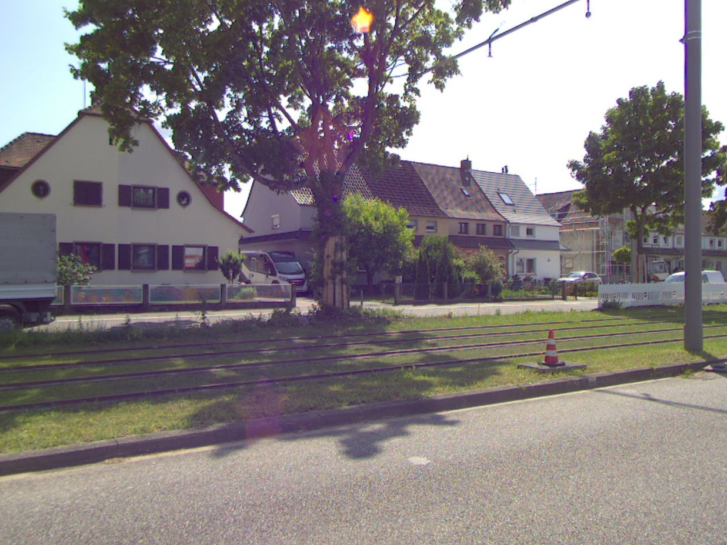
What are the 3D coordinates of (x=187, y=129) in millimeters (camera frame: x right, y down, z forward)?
(-5252, -4119, 16911)

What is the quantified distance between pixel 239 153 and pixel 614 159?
1724cm

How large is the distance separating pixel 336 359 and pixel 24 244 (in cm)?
814

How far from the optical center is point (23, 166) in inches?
963

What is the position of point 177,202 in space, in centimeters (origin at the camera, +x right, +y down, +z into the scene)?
(-940, -341, 2853)

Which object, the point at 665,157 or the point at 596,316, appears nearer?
the point at 596,316

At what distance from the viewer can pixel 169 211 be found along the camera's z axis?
28.3 meters

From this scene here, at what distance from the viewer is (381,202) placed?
36804 mm

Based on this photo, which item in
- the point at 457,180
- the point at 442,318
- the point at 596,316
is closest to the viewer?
the point at 442,318

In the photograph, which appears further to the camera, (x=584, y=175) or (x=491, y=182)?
(x=491, y=182)

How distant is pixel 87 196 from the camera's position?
85.3ft

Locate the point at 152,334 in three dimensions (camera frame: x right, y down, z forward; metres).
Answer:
(-4.68, 1.32, 12.55)

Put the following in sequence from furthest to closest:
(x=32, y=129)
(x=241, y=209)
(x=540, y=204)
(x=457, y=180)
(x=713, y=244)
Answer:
1. (x=713, y=244)
2. (x=540, y=204)
3. (x=457, y=180)
4. (x=241, y=209)
5. (x=32, y=129)

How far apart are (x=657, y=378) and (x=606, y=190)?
19278mm

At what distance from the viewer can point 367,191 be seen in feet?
137

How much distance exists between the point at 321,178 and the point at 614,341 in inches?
372

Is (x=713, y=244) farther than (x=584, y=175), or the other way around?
(x=713, y=244)

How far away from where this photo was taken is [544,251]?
51230mm

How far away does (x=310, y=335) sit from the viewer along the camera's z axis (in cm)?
1323

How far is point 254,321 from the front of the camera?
14.6m

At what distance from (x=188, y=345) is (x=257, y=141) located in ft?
26.6

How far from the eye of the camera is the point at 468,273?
32.6 m

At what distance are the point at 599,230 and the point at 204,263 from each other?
132ft
